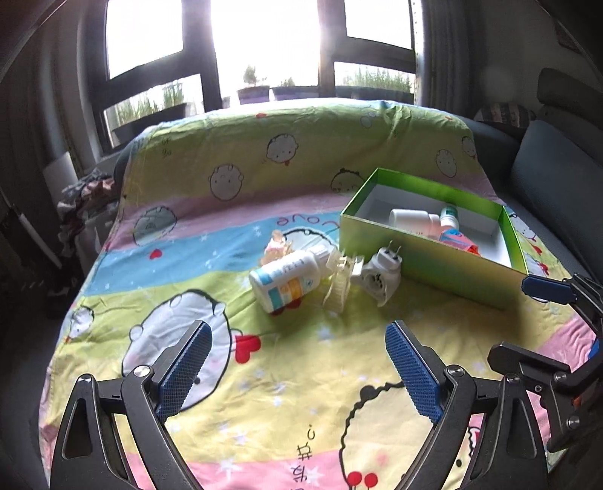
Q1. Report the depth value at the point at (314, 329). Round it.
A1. I'd say 10 in.

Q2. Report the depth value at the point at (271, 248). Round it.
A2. I'd say 12 in.

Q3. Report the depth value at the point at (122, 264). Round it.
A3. I'd say 13 in.

